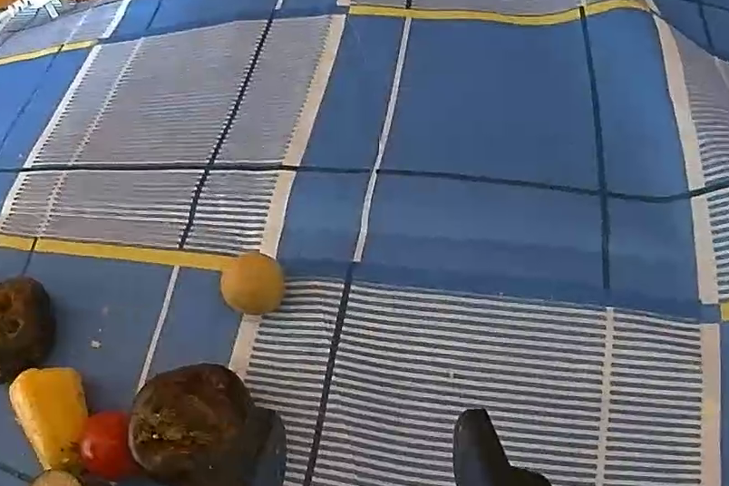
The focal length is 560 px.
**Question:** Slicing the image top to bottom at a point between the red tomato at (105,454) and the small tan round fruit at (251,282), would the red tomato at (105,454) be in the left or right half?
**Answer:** Left.

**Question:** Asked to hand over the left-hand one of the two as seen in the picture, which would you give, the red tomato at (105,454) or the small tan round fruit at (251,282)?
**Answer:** The red tomato.

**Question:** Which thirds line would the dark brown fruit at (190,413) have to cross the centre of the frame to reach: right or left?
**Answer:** Right.

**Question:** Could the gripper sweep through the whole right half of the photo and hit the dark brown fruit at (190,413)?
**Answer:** No.

